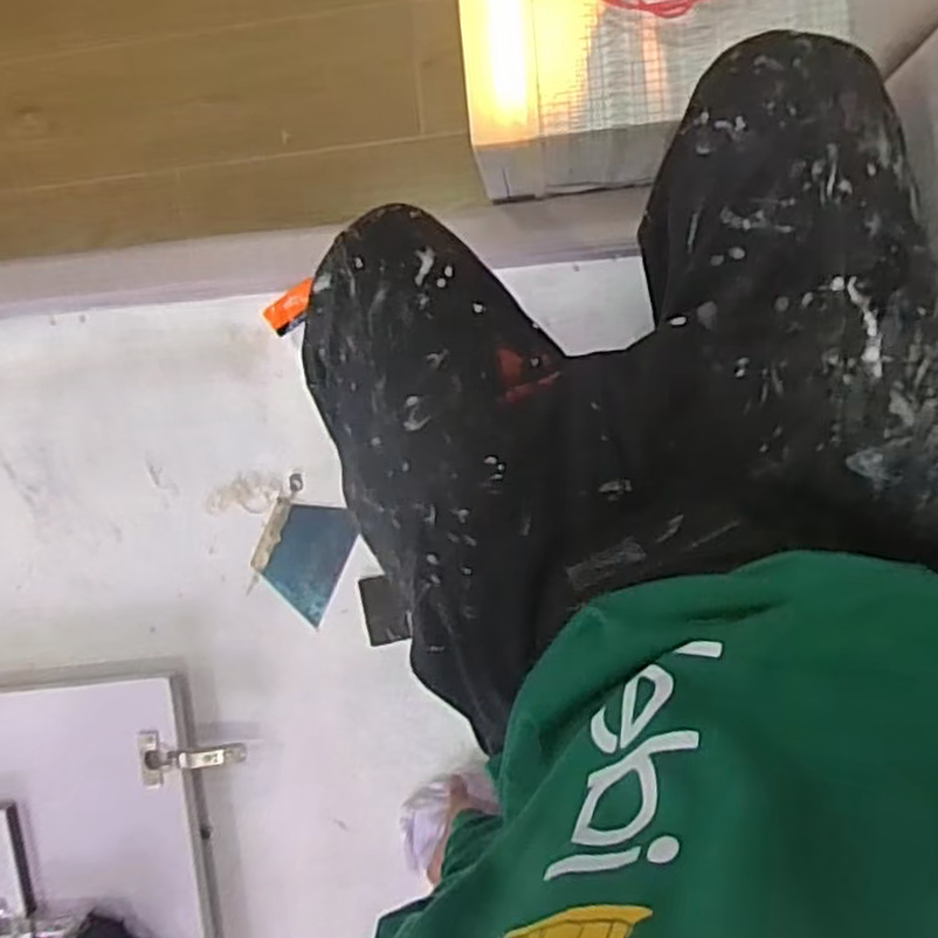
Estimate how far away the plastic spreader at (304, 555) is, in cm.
92.1
